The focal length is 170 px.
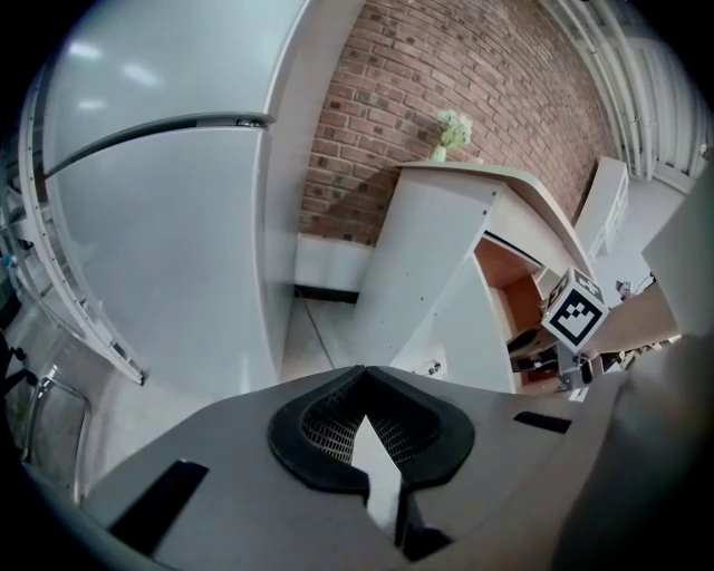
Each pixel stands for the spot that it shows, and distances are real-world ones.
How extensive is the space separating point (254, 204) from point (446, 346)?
0.357m

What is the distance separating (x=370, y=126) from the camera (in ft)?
1.703

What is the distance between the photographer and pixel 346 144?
1.814ft

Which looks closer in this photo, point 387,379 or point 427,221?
point 387,379

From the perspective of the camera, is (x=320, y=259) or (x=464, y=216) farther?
(x=320, y=259)

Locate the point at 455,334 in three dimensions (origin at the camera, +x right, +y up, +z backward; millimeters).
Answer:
(165, -88, -271)

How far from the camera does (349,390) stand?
82 millimetres

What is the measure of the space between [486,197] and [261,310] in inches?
14.70

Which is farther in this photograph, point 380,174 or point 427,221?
point 380,174

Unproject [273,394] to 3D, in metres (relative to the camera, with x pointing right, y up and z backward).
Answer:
(-0.040, -0.051, -0.065)

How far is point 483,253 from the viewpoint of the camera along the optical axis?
290 mm

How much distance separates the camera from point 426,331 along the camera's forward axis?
0.371 metres

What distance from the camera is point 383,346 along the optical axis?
514mm

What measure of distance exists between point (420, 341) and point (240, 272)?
1.295 feet

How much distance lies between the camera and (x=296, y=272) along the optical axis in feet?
2.766

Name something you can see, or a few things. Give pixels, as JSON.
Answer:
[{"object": "brick wall", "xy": [446, 68]}]

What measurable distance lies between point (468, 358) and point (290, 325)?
732 millimetres

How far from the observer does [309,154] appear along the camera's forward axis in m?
0.509
